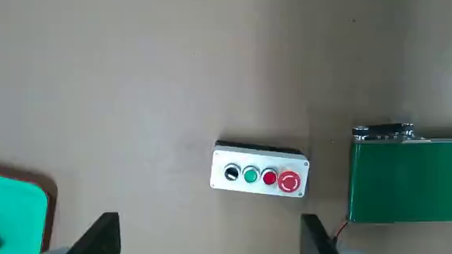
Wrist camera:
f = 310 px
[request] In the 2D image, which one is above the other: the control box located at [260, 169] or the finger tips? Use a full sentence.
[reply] The control box located at [260, 169] appears above the finger tips in the 2D image.
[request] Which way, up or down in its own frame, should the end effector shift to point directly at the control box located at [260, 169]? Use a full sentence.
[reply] For pointing at the control box located at [260, 169], the required vertical shift in the gripper's frame is down.
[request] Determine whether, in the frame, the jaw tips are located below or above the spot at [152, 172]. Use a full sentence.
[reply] In the frame, the jaw tips are below the spot at [152, 172].
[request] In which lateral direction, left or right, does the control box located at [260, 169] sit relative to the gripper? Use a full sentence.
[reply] Relative to the gripper, the control box located at [260, 169] is on the right.
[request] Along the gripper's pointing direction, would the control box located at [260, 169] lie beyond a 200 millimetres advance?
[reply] Yes
